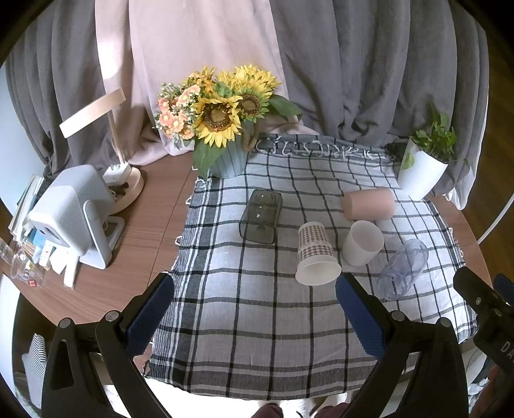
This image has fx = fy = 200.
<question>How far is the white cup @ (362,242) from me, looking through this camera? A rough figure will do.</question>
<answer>roughly 12 inches</answer>
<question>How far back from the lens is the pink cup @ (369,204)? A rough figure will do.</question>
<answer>roughly 14 inches</answer>
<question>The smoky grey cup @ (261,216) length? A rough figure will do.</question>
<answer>roughly 4 inches</answer>
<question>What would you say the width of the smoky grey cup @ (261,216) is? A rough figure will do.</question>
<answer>roughly 3 inches</answer>
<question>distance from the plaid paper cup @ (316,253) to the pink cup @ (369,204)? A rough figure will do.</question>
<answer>roughly 7 inches</answer>
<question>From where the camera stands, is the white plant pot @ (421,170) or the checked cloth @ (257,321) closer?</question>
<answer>the checked cloth</answer>
